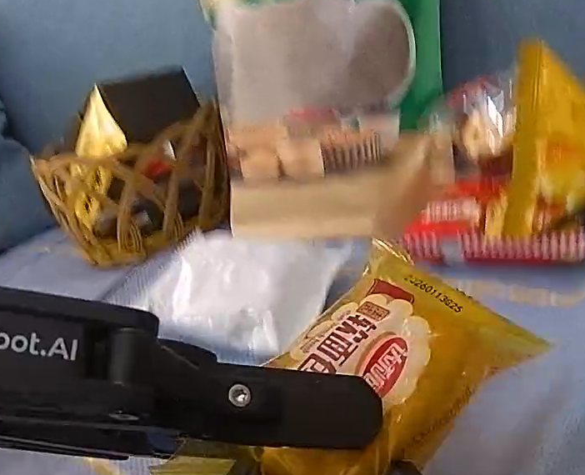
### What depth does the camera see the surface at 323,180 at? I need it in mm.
341 mm

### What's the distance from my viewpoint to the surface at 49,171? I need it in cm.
39.6 cm

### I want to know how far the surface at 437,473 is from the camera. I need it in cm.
18.7 cm

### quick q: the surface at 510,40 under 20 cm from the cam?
No

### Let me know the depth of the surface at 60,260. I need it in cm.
46.0 cm

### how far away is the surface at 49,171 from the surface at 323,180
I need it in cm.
18.9 cm

